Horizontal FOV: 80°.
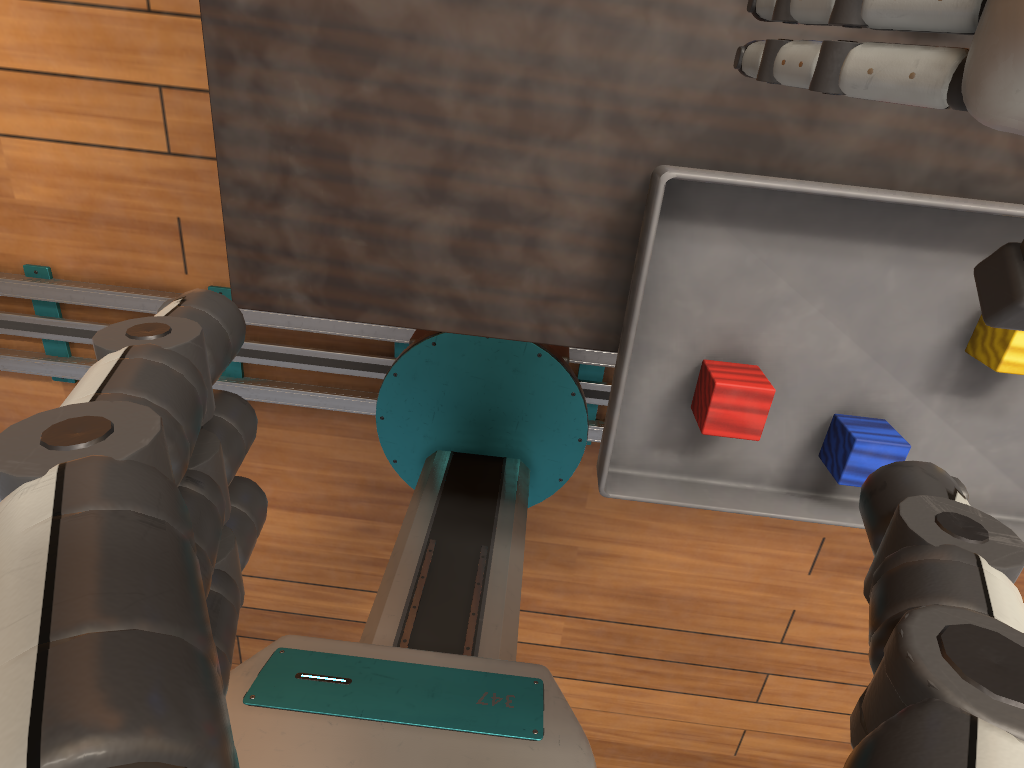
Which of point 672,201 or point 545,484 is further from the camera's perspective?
point 545,484

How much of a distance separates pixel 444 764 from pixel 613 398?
0.345 metres

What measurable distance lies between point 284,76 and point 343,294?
194 millimetres

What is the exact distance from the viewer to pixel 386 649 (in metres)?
0.609

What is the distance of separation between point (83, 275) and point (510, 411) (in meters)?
1.064

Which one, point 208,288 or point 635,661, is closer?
point 208,288

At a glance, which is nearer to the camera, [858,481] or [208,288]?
[858,481]

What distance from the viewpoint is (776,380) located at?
0.600 m

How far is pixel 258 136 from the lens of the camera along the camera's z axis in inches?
21.27

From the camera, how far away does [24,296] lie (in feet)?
4.622

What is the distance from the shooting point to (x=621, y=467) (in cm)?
65.6

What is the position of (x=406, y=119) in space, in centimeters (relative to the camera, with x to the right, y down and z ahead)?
(-9.1, -22.9, 52.6)

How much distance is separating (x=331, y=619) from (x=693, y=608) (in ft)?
3.528

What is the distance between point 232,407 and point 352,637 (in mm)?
1961

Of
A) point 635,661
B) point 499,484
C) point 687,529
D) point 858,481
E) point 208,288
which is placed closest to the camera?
point 858,481

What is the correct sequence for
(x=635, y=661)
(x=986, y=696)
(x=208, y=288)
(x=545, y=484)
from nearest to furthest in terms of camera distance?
1. (x=986, y=696)
2. (x=545, y=484)
3. (x=208, y=288)
4. (x=635, y=661)

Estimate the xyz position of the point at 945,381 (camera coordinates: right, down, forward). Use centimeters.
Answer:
(41.9, -0.2, 58.8)

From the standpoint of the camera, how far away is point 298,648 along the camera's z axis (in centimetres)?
59.6

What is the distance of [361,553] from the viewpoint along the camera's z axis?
1.727 metres

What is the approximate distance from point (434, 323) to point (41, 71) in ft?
4.005

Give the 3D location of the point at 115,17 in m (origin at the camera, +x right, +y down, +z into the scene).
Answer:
(-0.770, -0.712, 1.180)

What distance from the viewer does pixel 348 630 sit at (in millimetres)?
1865

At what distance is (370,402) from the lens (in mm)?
1466
